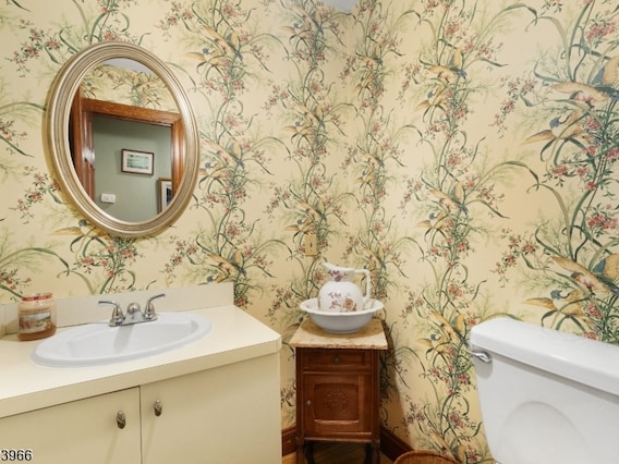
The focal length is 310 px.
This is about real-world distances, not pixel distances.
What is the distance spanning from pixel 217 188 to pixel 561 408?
4.42 ft

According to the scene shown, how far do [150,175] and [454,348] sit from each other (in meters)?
1.35

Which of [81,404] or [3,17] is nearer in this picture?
[81,404]

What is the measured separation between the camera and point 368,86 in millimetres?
1561

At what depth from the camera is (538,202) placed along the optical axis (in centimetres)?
91

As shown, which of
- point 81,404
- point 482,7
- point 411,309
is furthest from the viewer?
point 411,309

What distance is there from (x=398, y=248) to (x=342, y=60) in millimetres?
1044

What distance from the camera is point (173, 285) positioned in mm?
1316

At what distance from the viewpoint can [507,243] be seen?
988 millimetres

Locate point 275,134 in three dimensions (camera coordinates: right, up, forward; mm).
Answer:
(-161, 464, 1502)

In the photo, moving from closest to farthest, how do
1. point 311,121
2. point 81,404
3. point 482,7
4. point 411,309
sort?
point 81,404
point 482,7
point 411,309
point 311,121

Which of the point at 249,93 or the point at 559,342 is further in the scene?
the point at 249,93

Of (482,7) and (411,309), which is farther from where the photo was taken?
(411,309)

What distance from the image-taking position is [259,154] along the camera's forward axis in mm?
1465

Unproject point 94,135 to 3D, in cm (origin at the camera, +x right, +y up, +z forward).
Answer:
(-79, 36, 119)

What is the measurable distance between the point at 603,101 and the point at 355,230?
1.08 metres

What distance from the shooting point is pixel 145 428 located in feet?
2.73

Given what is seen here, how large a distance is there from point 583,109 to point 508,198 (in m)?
0.30

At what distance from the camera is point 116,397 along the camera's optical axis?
798mm

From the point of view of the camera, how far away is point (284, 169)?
1.53 metres

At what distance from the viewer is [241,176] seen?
1430 mm

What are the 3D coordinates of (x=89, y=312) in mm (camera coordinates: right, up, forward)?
(-795, -291, 1175)

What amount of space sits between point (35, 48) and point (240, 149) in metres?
0.74
